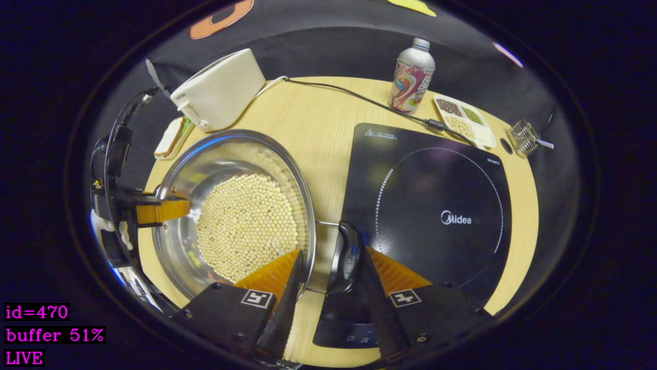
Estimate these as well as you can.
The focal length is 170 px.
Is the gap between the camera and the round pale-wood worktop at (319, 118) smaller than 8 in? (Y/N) N
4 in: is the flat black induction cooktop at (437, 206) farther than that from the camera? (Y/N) Y
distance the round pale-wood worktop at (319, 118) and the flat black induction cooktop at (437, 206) 10.0 in
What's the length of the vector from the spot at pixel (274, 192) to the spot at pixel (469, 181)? 11.8 in
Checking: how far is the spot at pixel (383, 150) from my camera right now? 8.6 in
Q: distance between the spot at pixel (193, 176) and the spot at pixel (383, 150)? 11.1 in
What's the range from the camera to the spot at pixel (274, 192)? 8.3 in
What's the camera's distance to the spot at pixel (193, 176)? 7.0 in
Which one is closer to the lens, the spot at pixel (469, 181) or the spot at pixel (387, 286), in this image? the spot at pixel (387, 286)
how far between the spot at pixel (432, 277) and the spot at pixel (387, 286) 5.7 in
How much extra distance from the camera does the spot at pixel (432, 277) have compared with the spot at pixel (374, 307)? 3.4 in
